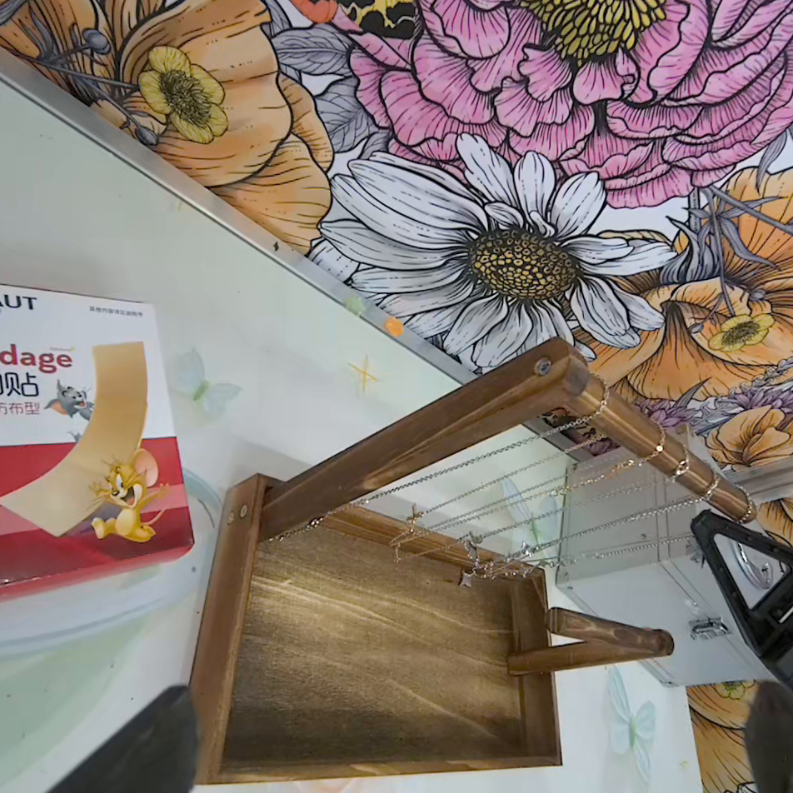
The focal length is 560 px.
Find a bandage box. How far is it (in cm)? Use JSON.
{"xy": [39, 486], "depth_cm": 24.8}
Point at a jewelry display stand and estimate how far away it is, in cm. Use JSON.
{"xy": [361, 670], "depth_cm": 38.8}
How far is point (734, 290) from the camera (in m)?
0.549
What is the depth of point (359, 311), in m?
0.534
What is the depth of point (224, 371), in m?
0.391
